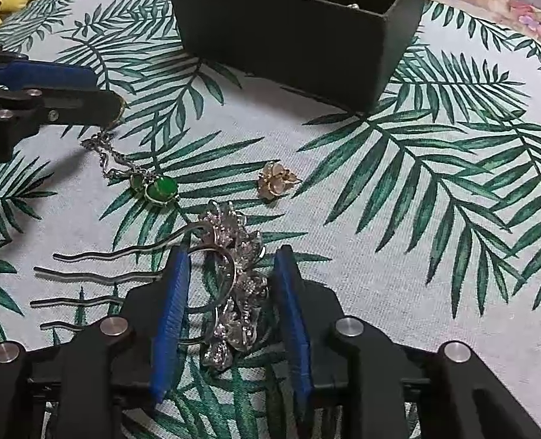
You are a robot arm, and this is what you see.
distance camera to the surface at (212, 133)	17.3 cm
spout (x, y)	Not in frame
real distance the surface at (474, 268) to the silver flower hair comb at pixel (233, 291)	9.6 cm
